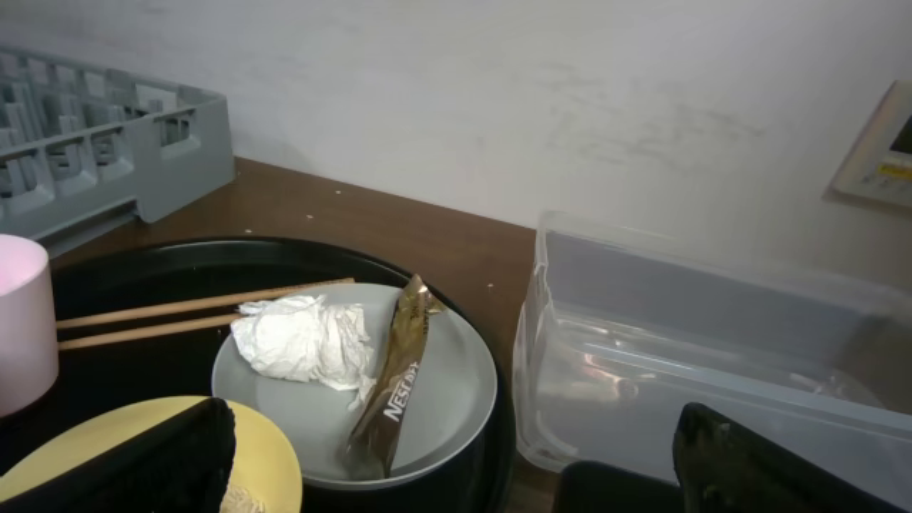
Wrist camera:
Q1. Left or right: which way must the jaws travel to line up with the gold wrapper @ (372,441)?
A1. left

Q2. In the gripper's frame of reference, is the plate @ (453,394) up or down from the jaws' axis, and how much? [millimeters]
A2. down by 153

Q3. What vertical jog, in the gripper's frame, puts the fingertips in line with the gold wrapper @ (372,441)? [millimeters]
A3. down by 142

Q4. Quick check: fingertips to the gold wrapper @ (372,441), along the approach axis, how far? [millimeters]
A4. 130

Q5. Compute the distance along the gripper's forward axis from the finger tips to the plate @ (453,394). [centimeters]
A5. 18.4

